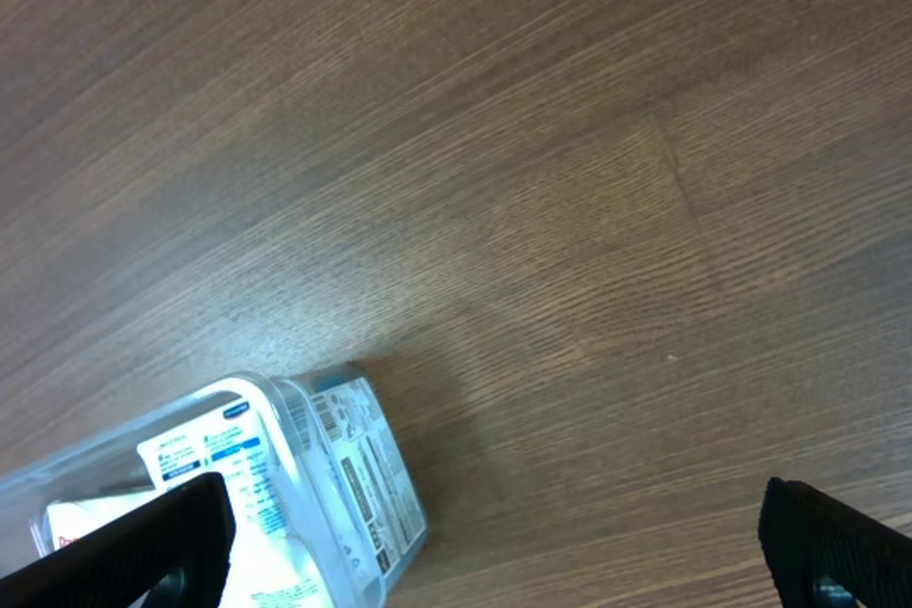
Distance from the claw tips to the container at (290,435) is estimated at 17 centimeters.
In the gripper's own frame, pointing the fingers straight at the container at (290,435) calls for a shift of 10 centimeters left and 8 centimeters down.
